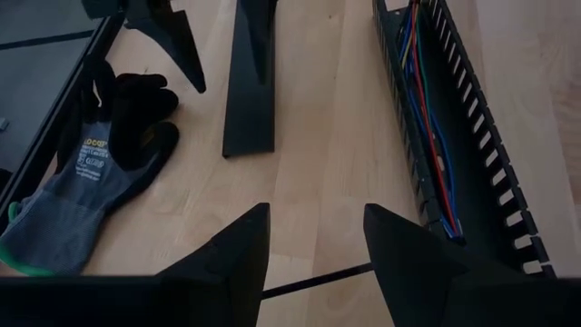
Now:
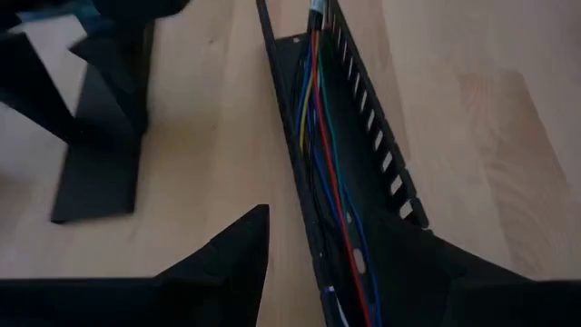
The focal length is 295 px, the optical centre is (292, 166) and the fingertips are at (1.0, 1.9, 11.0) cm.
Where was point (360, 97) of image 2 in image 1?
[454, 62]
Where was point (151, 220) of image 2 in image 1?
[288, 157]
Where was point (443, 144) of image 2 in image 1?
[518, 88]
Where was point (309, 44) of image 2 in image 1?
[409, 13]
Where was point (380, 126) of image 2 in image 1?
[470, 80]
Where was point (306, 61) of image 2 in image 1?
[406, 27]
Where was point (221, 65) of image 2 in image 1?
[338, 35]
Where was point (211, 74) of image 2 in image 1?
[330, 43]
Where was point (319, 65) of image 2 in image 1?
[416, 30]
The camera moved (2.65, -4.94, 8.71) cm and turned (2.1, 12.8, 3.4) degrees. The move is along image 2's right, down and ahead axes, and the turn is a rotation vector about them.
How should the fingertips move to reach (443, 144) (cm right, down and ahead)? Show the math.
In image 1: (518, 88)
Lens distortion: small
Corrected for the turn = (518, 88) rotated by (-2.1, -12.8, -3.4) degrees = (422, 99)
Disparity in y = 99 − 144 = -45 px
Pixels from centre = 99 − 166 = -67 px
Depth = (focal length × move down − pixels from centre × move ahead) / disparity = (295 × (-4.94) − (-67) × 8.71) / (-45) = (-1457.3 − (-583.57)) / (-45) = -873.73 / (-45) = 19.4 cm
Right of the camera = (x − centre x) × depth / focal length = (443 − 292) × 19.4 / 295 = 9.9 cm
Down from the camera = (y − centre y) × depth / focal length = (144 − 166) × 19.4 / 295 = -1.4 cm
From the fingertips = (right, down, depth) − fingertips = (9.9, -1.4, 19.4) − (1.0, 1.9, 11.0) = (8.9, -3.3, 8.4) cm
Would the fingertips close on that exact spot? no
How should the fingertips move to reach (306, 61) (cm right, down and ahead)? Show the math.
In image 1: (406, 27)
Lens distortion: small
Corrected for the turn = (406, 27) rotated by (-2.1, -12.8, -3.4) degrees = (327, 43)
Disparity in x = 327 − 306 = 21 px
Pixels from centre = 327 − 292 = 35 px
Depth = (focal length × move right − pixels from centre × move ahead) / disparity = (295 × 2.65 − 35 × 8.71) / 21 = (781.75 − 304.85) / 21 = 476.9 / 21 = 22.7 cm
Right of the camera = (x − centre x) × depth / focal length = (306 − 292) × 22.7 / 295 = 1.1 cm
Down from the camera = (y − centre y) × depth / focal length = (61 − 166) × 22.7 / 295 = -8.1 cm
From the fingertips = (right, down, depth) − fingertips = (1.1, -8.1, 22.7) − (1.0, 1.9, 11.0) = (0.1, -10.0, 11.7) cm
Would the fingertips close on that exact spot? no
